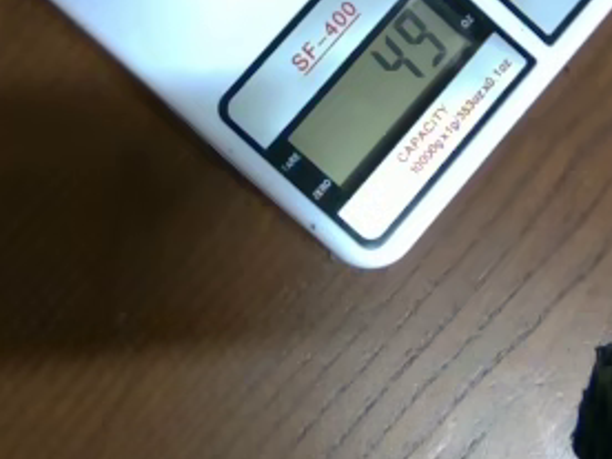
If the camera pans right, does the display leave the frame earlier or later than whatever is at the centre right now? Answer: later
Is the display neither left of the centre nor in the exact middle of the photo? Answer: yes
